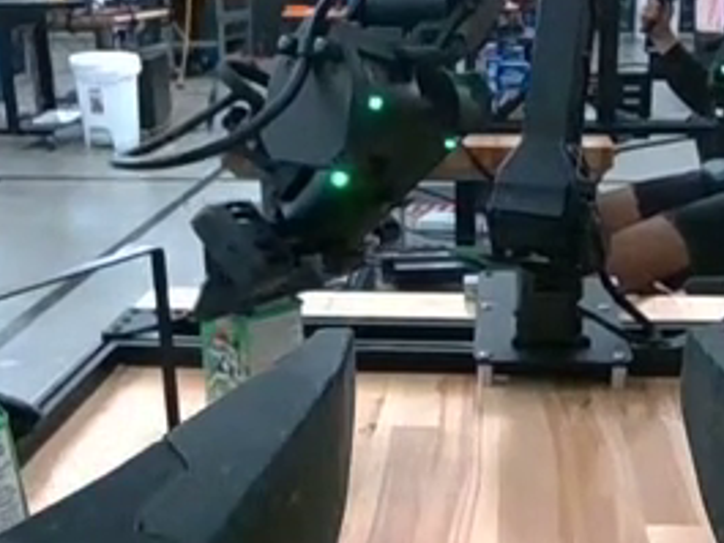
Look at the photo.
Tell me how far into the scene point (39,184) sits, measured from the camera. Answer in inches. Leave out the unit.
190.8
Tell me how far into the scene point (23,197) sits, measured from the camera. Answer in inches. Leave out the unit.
182.9
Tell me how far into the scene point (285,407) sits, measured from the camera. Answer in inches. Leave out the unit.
3.2
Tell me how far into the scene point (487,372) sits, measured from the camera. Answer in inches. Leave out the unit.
28.5
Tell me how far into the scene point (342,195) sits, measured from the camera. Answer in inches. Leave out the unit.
19.0
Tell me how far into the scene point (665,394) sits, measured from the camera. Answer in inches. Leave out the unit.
27.2
